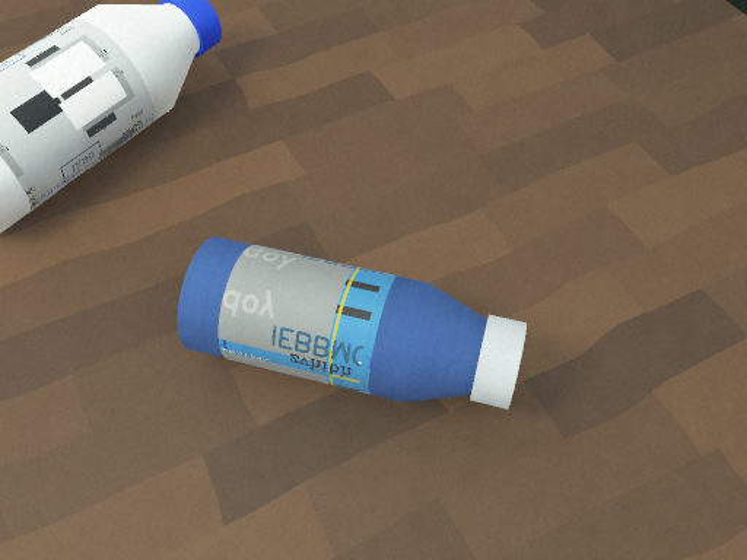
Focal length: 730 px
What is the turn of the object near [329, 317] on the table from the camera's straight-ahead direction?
74°.
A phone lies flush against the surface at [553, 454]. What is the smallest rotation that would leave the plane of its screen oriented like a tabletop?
0°.
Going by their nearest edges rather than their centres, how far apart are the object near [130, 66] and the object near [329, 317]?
0.083m.
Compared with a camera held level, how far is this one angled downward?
54°.
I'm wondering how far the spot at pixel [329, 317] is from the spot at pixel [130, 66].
0.154m.
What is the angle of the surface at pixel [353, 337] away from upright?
51°.
